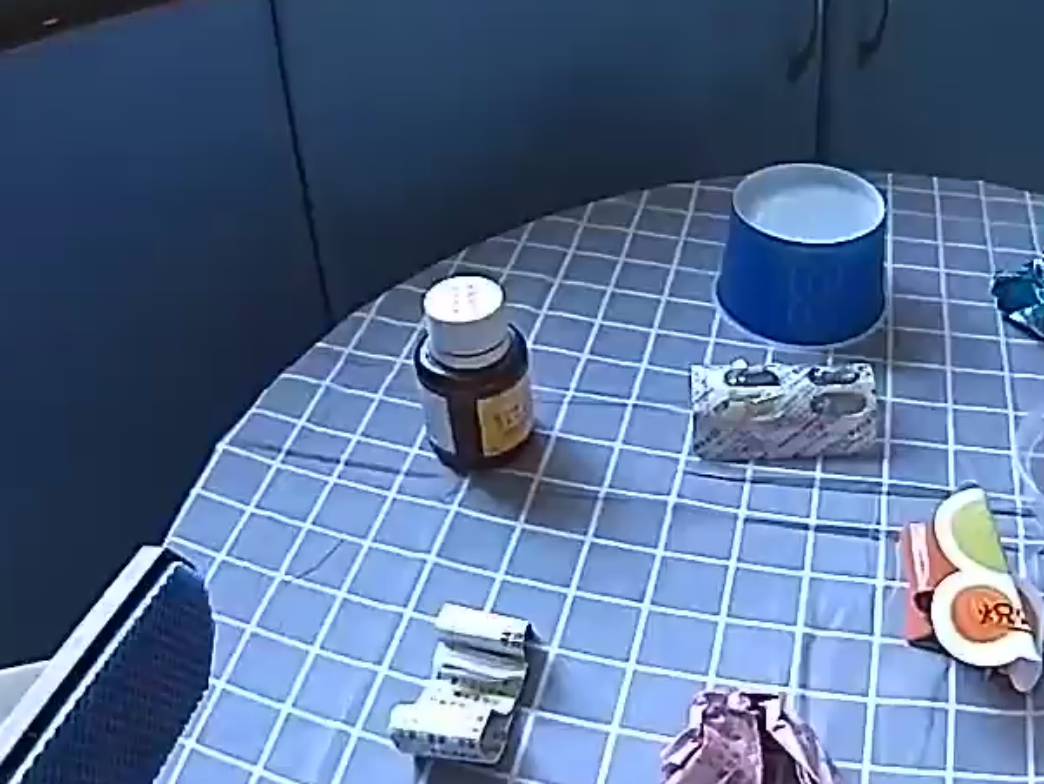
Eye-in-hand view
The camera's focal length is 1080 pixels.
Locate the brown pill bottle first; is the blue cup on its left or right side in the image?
right
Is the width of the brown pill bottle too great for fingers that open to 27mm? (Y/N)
Y
